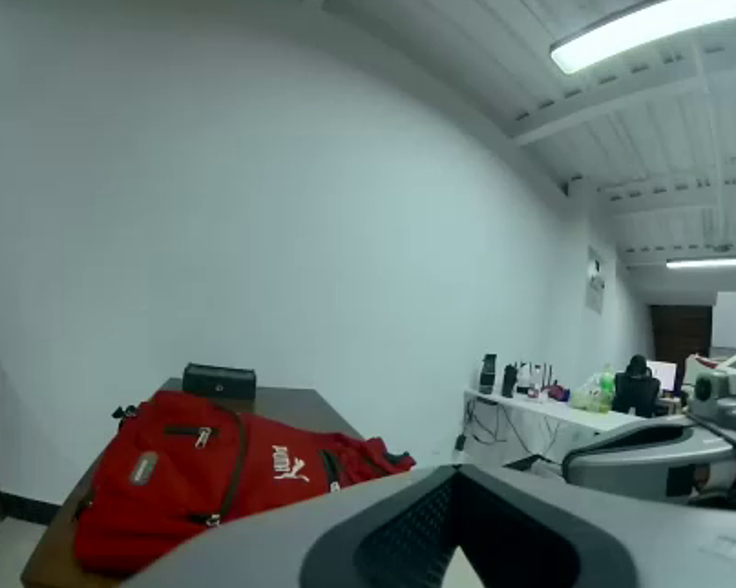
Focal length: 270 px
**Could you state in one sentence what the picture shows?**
The picture shows a wide-angle view of a room in which a red bag rests on a wooden surface near a plain wall, with grey equipment in front and a cluttered white desk in the background.

**Where along the depth axis is the surface at x=192, y=428, counting from the camera? Reply in plain English.**
I'd say 36.2 cm.

**Farther one, the backpack at pixel x=210, y=468 or the surface at x=223, y=380? Reply in plain English.**
The surface at x=223, y=380 sits farther back.

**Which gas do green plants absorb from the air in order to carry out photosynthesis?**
Green plants absorb carbon dioxide for photosynthesis.

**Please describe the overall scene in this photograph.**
The photograph shows an indoor workspace with pale walls, a white beamed ceiling and bright strip lights. A red backpack lies on a wooden surface beside a dark case, while grey equipment occupies the foreground. Farther back, a white desk holds bottles and other assorted items.

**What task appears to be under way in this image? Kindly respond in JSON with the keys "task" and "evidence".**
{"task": "unclear", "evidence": "No object is visibly being grasped or moved; a red backpack lies on a wooden surface beyond the grey equipment in the foreground."}

**How far off is the surface at x=468, y=117 from whoever took this picture? Reply in plain English.**
I'd say 169.6 cm.

